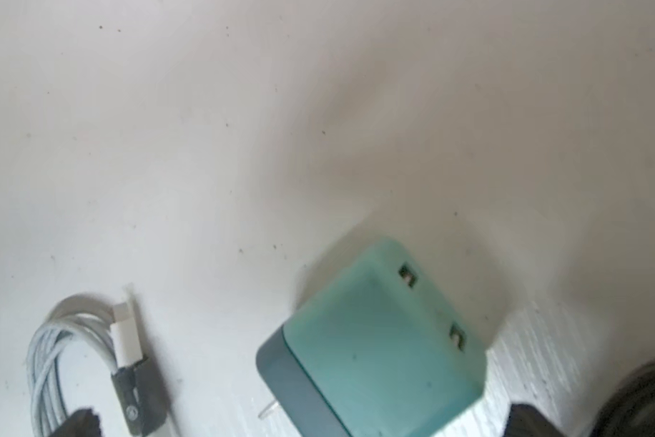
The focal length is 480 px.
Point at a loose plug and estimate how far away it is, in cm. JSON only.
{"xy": [372, 361], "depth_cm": 11.9}
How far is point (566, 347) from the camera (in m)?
0.12
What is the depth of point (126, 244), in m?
0.18
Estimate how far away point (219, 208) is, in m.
0.16
